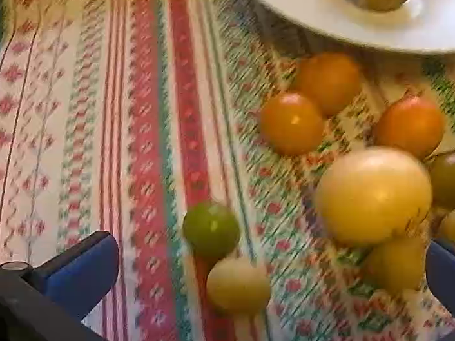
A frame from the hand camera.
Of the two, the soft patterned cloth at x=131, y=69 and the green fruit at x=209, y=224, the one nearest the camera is the green fruit.
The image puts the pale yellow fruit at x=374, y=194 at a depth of 20.3 cm.
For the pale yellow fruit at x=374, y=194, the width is 5.3 cm.
